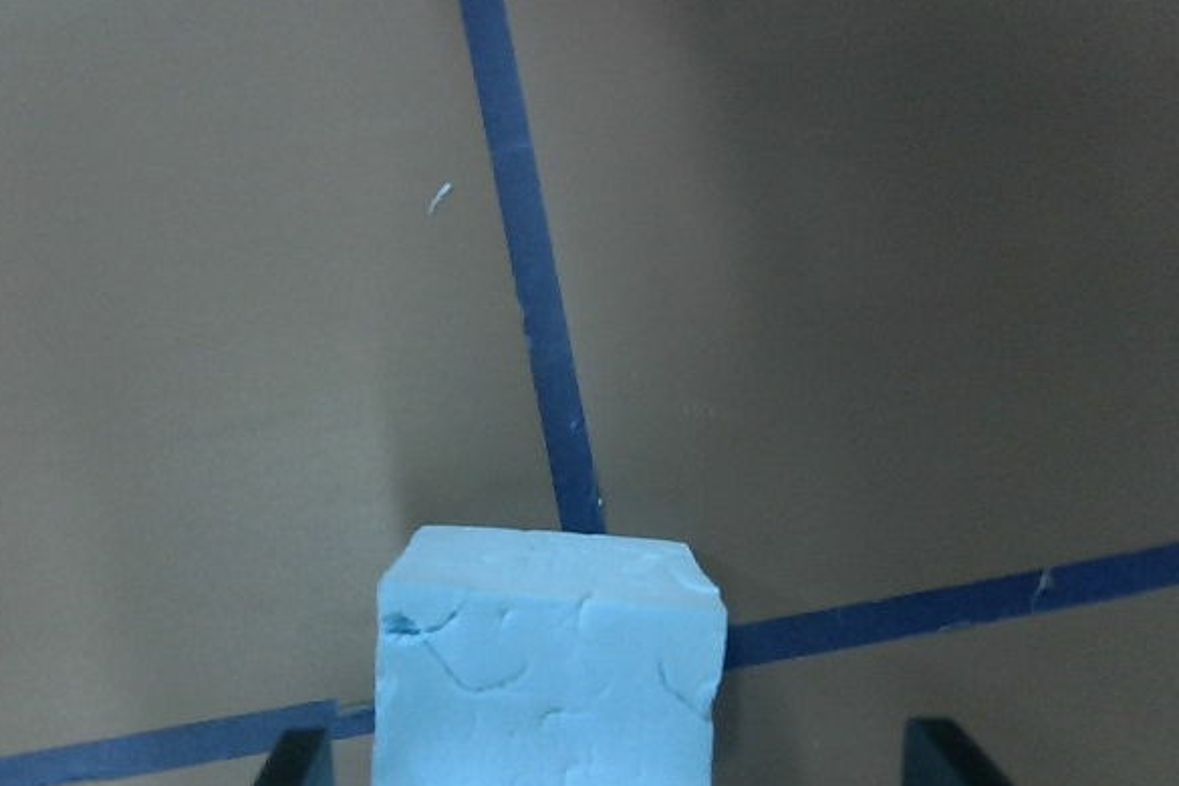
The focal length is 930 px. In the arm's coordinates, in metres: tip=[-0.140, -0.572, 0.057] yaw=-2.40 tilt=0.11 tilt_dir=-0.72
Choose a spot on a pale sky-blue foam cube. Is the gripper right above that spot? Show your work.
Pale sky-blue foam cube: pixel (547, 720)
Spot straight below the gripper: (611, 744)
Offset right in the image: about -0.010 m
Offset up in the image: about 0.007 m
Image right, in the arm's axes = (cos(yaw), sin(yaw)) = (cos(-2.40), sin(-2.40)) = (-0.737, -0.675)
Image up, in the arm's axes = (-sin(yaw), cos(yaw)) = (0.675, -0.737)
Move = offset right * image right + offset up * image up = -0.010 * (-0.737, -0.675) + 0.007 * (0.675, -0.737) = (0.012, 0.002) m
Target = tip + move = (-0.140, -0.572) + (0.012, 0.002) = (-0.128, -0.570) m
Length of the move = sqrt(0.012^2 + 0.002^2) = 0.012 m
Lined up (within 0.02 m)? 0.012 < 0.02, so yes
